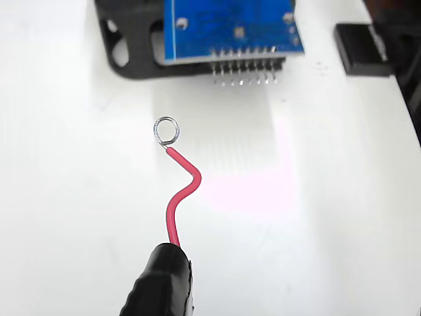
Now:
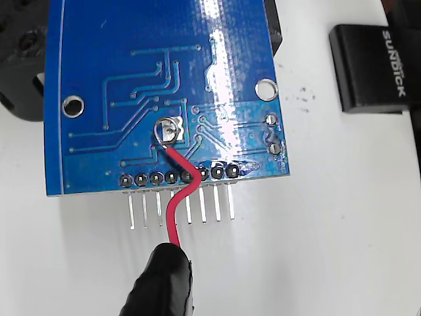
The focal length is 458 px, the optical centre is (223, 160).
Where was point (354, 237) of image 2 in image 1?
[364, 149]
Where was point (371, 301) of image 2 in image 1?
[384, 194]
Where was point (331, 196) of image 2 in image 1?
[343, 123]
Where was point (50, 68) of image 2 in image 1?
[165, 11]
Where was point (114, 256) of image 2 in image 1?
[193, 158]
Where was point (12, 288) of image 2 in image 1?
[109, 184]
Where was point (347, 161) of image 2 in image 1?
[353, 103]
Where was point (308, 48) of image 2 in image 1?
[320, 41]
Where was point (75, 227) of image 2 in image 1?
[165, 141]
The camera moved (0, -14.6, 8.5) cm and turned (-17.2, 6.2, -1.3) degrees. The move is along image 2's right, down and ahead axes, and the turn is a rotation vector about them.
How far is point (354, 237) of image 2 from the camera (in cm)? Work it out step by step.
Match in image 1: (364, 149)
Lens distortion: too large to triangulate
Estimated depth ≈ 23.5 cm
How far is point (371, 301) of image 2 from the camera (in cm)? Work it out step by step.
Match in image 1: (384, 194)
Lens distortion: too large to triangulate
Estimated depth ≈ 22.8 cm
